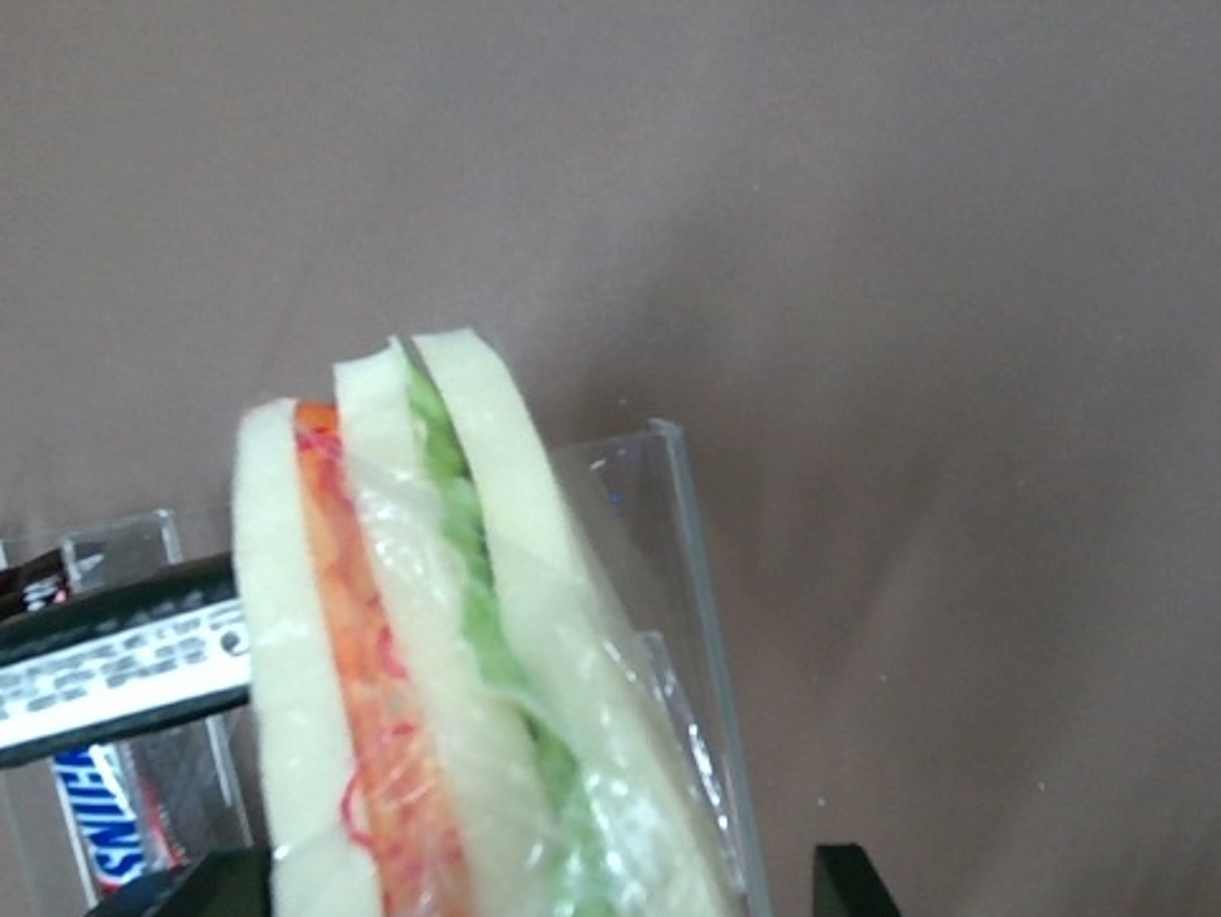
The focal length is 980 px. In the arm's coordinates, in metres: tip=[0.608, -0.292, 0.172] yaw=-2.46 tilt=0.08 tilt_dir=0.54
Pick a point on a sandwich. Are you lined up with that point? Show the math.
Sandwich: at (469, 748)
Spot straight below the gripper: (545, 858)
Error right in the picture ≈ -0.004 m
Error up in the picture ≈ 0.029 m
Picture right, in the arm's axes = (cos(yaw), sin(yaw)) = (cos(-2.46), sin(-2.46)) = (-0.777, -0.630)
Picture up, in the arm's axes = (-sin(yaw), cos(yaw)) = (0.630, -0.777)
Move = error right × picture right + error up × picture up = -0.004 × (-0.777, -0.630) + 0.029 × (0.630, -0.777) = (0.021, -0.020) m
New position = tip + move = (0.608, -0.292) + (0.021, -0.020) = (0.629, -0.312) m
Distance to move = √(0.021² + (-0.020)²) = 0.029 m
Lined up (within 0.02 m)? 0.029 ≥ 0.02, so no
